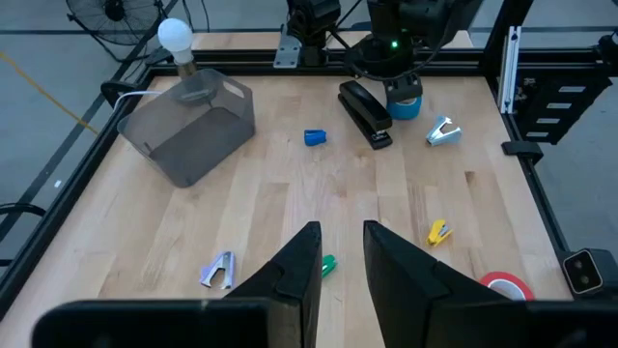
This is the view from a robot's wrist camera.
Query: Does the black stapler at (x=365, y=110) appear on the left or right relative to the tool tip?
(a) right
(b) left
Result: (a)
